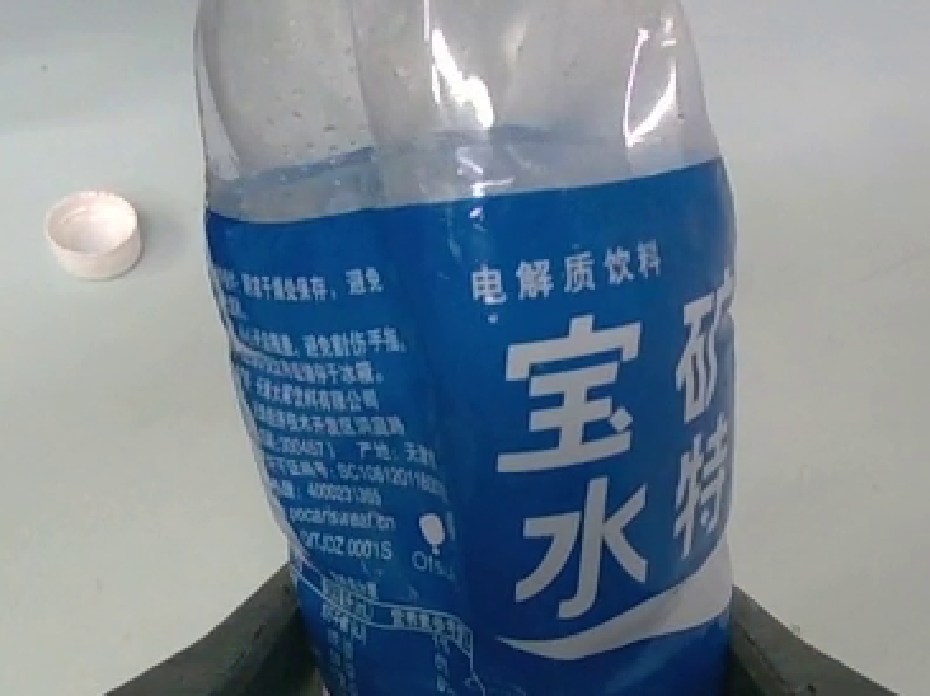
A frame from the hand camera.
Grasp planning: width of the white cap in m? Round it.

0.03 metres

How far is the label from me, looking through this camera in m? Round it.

0.09 metres

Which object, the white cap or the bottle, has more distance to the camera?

the white cap

